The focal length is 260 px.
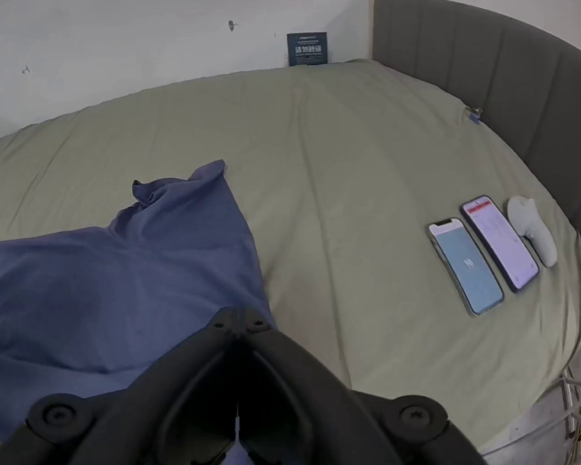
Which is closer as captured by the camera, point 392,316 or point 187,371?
point 187,371

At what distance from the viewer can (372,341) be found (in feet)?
0.846

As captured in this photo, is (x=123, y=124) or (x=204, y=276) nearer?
(x=204, y=276)

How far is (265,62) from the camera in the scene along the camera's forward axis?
3.033 feet

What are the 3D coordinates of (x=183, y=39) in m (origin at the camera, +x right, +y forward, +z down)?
(-0.388, 0.755, -0.748)

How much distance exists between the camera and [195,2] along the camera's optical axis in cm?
66.0

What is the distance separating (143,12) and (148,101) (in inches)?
16.51

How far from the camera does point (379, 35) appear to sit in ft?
2.577

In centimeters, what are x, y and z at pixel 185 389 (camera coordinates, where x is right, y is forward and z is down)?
(-2.6, 6.0, 4.4)

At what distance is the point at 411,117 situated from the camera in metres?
0.539

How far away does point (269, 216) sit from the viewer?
361 millimetres

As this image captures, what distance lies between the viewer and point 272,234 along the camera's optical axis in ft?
1.124

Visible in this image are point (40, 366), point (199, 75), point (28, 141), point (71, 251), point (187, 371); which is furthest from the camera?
point (199, 75)

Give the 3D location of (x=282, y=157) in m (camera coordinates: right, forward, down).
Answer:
(-0.012, 0.444, -0.131)

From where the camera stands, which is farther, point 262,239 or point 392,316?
point 262,239

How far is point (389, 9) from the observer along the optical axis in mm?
668

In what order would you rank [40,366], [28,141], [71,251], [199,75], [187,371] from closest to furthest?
[187,371] → [40,366] → [71,251] → [28,141] → [199,75]

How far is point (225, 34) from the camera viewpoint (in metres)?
0.790

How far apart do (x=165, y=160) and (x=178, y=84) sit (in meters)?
0.524

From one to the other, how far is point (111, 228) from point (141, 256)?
7.6 cm

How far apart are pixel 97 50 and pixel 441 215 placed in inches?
48.94

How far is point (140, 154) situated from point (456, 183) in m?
0.620

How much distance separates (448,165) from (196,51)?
96.4 centimetres
